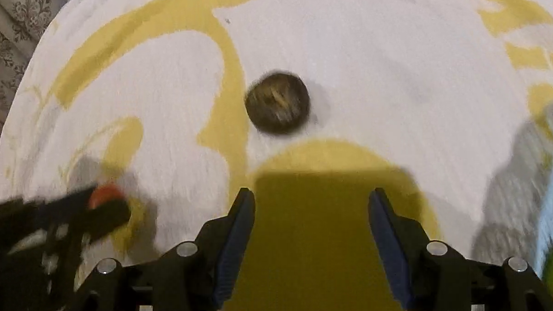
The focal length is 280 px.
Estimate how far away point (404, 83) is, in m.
0.166
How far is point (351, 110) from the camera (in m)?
0.168
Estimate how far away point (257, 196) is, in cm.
15.9
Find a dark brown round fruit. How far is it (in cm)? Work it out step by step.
Location: (278, 104)
Opposite edges: (250, 118), (306, 90)
Apparent size = sqrt((306 - 250)^2 + (118 - 90)^2) = 63 px
True size ≈ 3.7 cm
Depth = focal length * true size / apparent size = 280 * 3.7 / 63 = 16.4 cm
